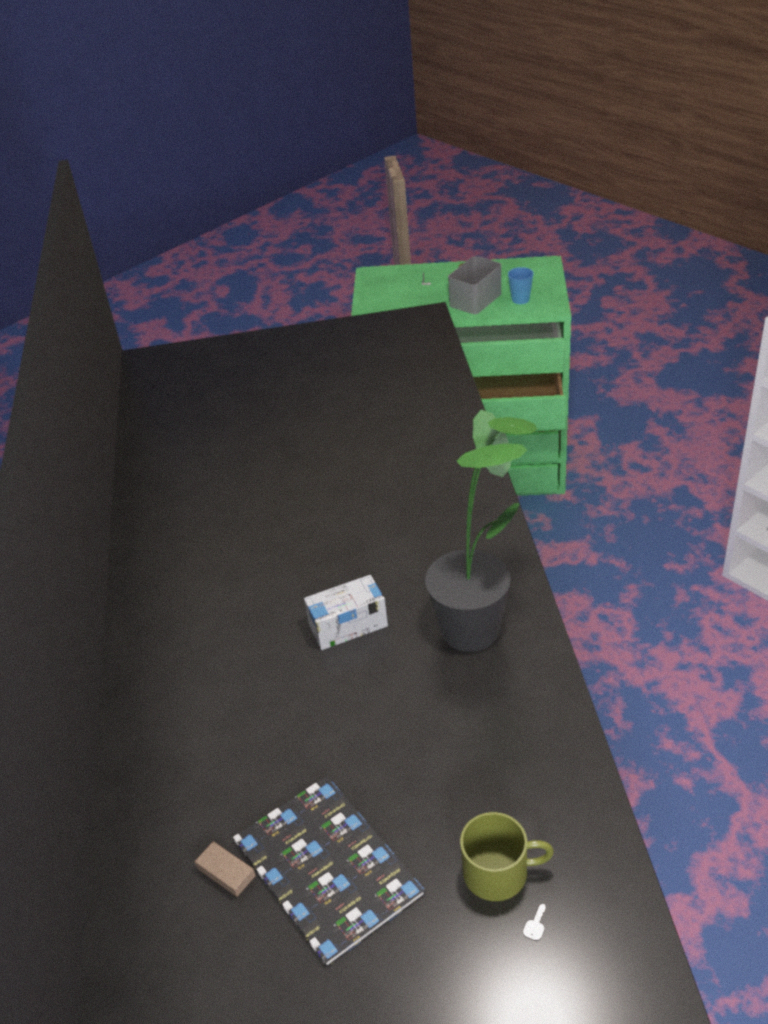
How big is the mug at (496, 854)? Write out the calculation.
True size ≈ 10.7 cm
Endpoints: (466, 825), (524, 881)
Size in the image = √((524 − 466)² + (881 − 825)²) = 81 px
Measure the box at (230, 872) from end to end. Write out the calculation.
True size ≈ 8.2 cm
Endpoints: (203, 853), (247, 884)
Size in the image = √((247 − 203)² + (884 − 853)²) = 54 px
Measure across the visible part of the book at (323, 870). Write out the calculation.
True size ≈ 16.7 cm
Endpoints: (280, 902), (375, 832)
Size in the image = √((375 − 280)² + (902 − 832)²) = 118 px
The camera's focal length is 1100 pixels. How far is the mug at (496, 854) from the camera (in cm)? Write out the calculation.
Distance from the camera = focal length × true size / size in the image = 1100 × 10.7 / 81 = 145.3 cm
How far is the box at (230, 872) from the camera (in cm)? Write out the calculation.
Distance from the camera = focal length × true size / size in the image = 1100 × 8.2 / 54 = 167.0 cm
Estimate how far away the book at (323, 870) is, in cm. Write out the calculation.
Distance from the camera = focal length × true size / size in the image = 1100 × 16.7 / 118 = 155.7 cm
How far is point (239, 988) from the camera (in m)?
1.464
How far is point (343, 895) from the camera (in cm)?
154.0
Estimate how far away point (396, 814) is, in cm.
164.2
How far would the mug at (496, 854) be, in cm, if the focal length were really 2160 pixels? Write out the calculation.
Distance from the camera = focal length × true size / size in the image = 2160 × 10.7 / 81 = 285.3 cm
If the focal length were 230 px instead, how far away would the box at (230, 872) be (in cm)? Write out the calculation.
Distance from the camera = focal length × true size / size in the image = 230 × 8.2 / 54 = 34.9 cm
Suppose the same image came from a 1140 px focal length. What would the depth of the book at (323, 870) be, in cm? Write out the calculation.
Distance from the camera = focal length × true size / size in the image = 1140 × 16.7 / 118 = 161.3 cm
